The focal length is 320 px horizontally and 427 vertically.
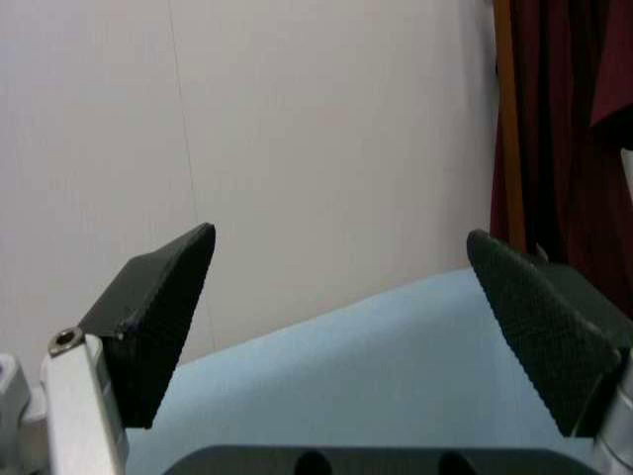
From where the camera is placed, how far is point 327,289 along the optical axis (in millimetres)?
674

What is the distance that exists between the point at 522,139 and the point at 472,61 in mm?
202

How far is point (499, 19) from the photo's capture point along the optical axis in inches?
32.40

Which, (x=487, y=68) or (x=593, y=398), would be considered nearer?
(x=593, y=398)

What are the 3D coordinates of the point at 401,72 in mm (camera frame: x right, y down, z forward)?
(209, -300, 761)

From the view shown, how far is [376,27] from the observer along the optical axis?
2.408 feet

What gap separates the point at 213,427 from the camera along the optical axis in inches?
18.70

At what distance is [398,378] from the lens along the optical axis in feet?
1.977

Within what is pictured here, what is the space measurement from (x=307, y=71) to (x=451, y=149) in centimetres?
41.5

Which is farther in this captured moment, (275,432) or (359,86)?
(359,86)

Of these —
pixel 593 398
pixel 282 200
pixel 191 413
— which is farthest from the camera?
pixel 282 200

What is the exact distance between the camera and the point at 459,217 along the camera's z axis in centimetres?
83.6

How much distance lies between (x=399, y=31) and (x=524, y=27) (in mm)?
319

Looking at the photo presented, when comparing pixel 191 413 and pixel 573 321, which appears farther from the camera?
pixel 191 413

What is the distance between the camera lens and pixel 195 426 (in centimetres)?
46.8

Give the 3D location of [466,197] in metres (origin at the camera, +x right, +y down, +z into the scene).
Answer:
(0.402, -0.085, 0.839)

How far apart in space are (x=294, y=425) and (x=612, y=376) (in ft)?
1.630

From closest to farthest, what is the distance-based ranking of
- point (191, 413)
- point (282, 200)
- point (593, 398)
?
point (593, 398)
point (191, 413)
point (282, 200)

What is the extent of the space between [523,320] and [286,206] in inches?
23.56

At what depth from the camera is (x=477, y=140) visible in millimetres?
849

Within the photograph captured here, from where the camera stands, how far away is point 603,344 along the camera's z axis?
0.243 feet

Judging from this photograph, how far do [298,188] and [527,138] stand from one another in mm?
613

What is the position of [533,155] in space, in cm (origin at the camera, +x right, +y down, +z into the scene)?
(56.7, -16.4, 81.6)
